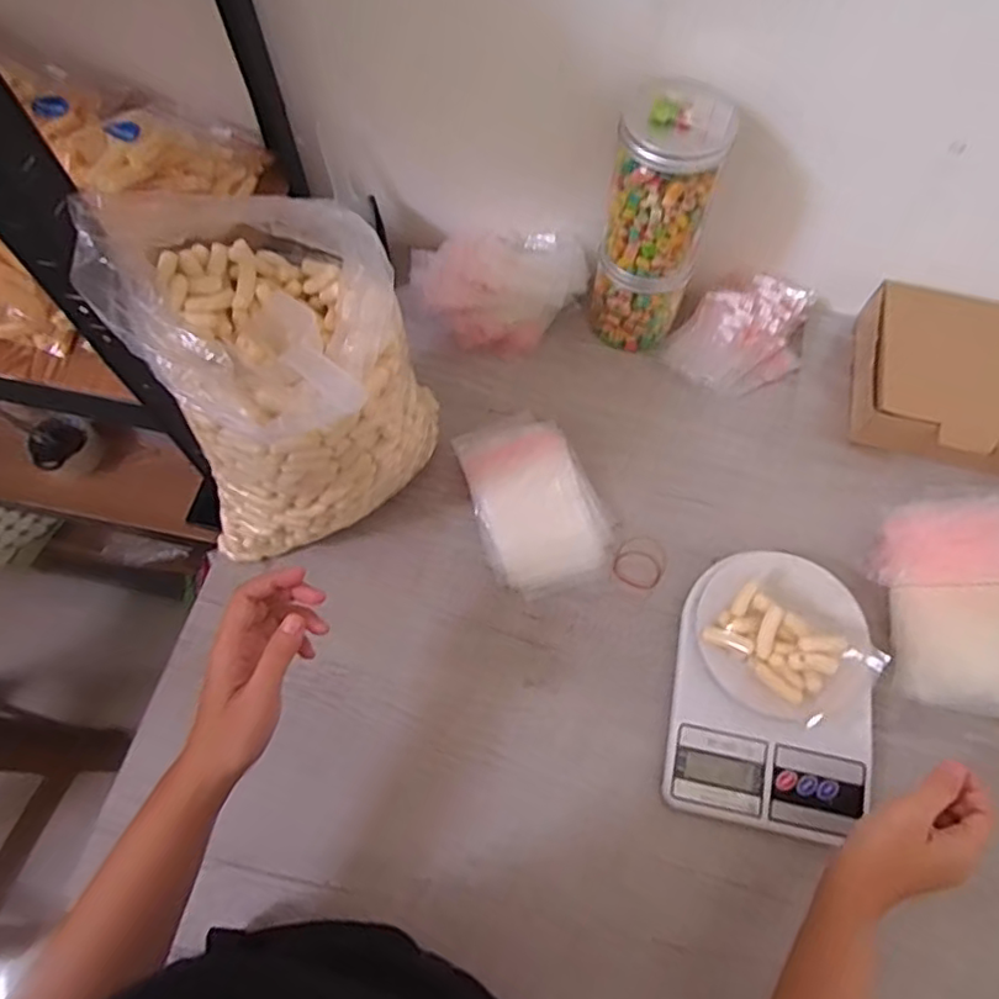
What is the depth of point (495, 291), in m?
0.693
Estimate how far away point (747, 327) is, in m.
0.671
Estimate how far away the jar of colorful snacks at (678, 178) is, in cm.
58.0
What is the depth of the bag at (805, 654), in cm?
54.0
